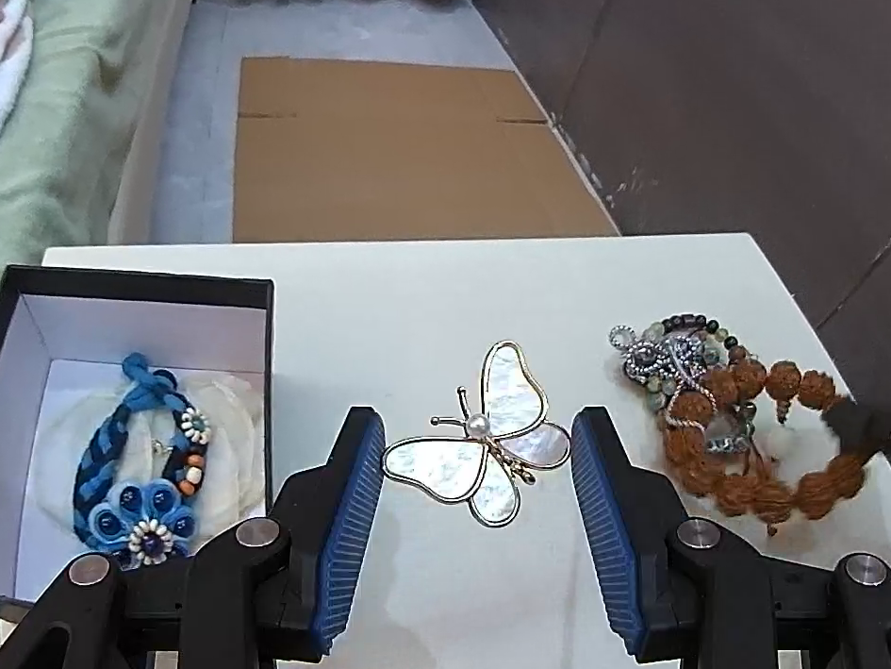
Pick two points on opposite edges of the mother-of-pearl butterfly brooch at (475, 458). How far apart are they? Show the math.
True span ≈ 3.4 cm
Endpoints: (434, 498), (544, 393)
Apparent span = √((544 − 434)² + (498 − 393)²) = 152 px
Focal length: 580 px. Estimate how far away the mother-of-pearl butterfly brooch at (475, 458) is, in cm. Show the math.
Distance = focal length × true span ÷ apparent span = 580 × 3.4 ÷ 152 = 13.0 cm
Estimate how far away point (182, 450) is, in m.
0.180
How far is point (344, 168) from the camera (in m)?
1.017
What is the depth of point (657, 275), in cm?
33.3
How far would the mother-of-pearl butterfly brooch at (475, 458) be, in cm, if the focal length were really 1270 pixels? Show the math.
Distance = focal length × true span ÷ apparent span = 1270 × 3.4 ÷ 152 = 28.4 cm
